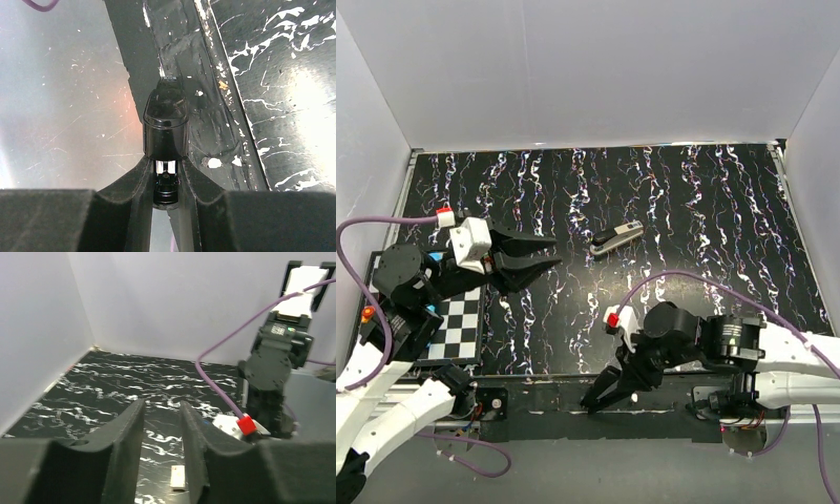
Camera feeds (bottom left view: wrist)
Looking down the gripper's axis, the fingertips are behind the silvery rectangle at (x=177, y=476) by 55 millimeters.
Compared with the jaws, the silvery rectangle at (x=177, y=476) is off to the right.
